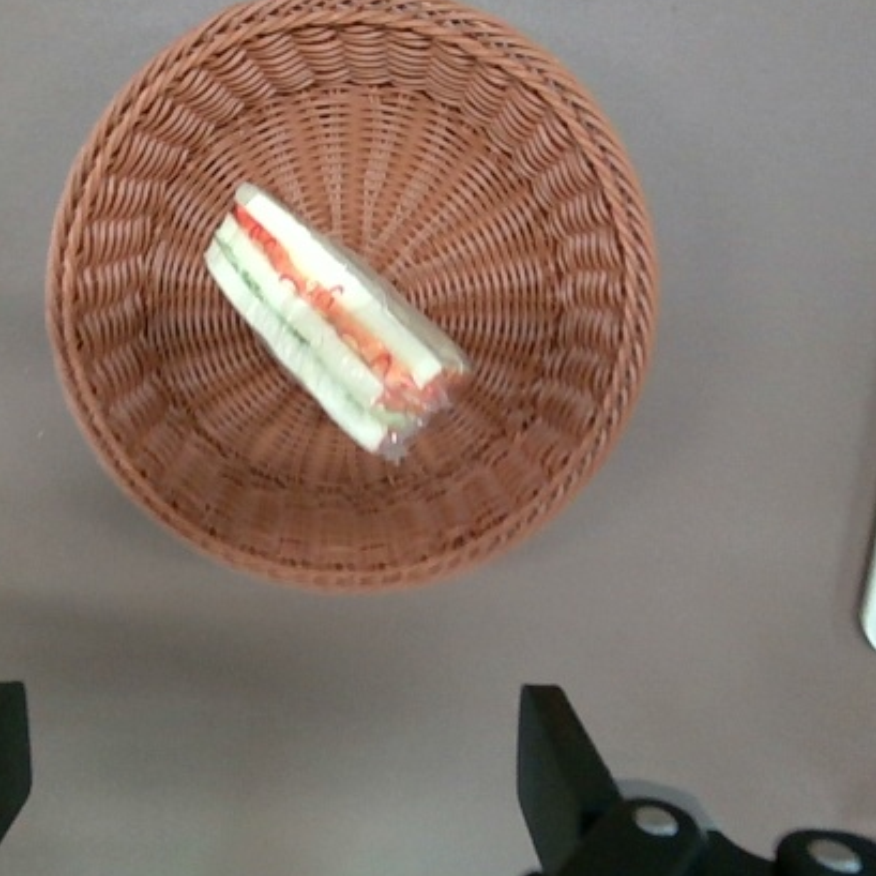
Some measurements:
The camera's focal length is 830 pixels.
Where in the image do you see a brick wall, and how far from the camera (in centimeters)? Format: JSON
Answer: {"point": null, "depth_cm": null}
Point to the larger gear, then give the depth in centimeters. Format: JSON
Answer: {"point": null, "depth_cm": null}
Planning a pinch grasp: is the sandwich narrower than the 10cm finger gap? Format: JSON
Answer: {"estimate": true}
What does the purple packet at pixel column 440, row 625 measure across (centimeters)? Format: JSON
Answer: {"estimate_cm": null}
